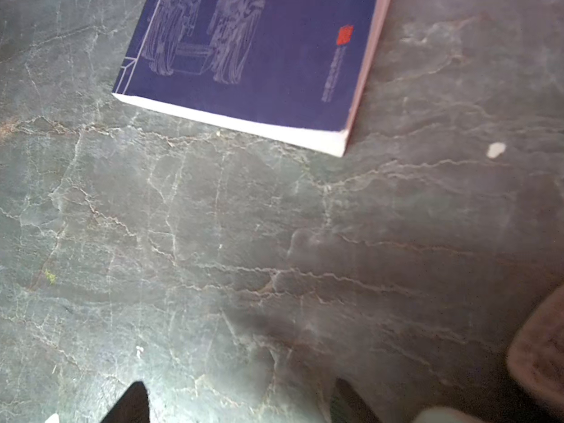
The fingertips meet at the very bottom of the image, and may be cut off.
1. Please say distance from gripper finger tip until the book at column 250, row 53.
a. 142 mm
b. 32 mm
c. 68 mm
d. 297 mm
a. 142 mm
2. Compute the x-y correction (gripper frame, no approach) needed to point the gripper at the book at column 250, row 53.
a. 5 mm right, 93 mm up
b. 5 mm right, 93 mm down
a. 5 mm right, 93 mm up
